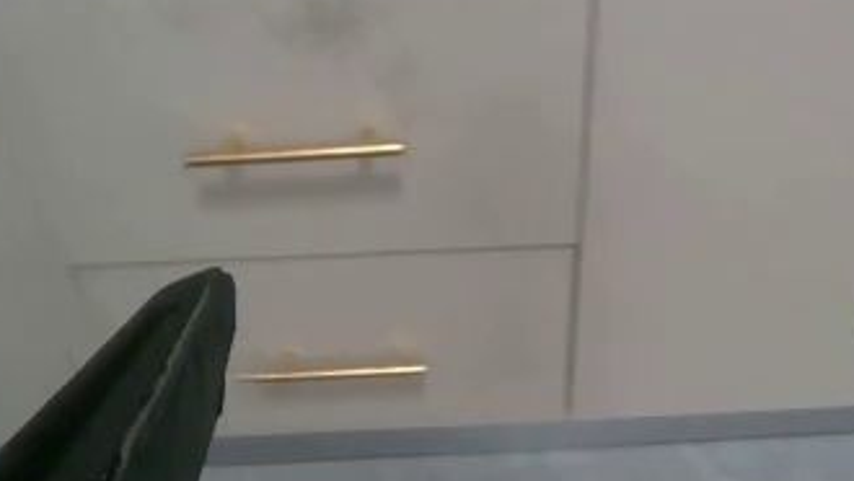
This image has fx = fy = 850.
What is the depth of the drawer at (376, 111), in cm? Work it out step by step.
Physical span ~ 41.0 cm
Edges: (9, 127), (580, 103)
Span in the image = sqrt((580 - 9)**2 + (127 - 103)**2) = 572 px
Depth = focal length * physical span / span in the image = 850 * 41.0 / 572 = 60.9 cm
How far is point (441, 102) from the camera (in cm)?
61.0
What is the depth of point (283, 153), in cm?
62.0
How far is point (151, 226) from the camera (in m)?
0.67
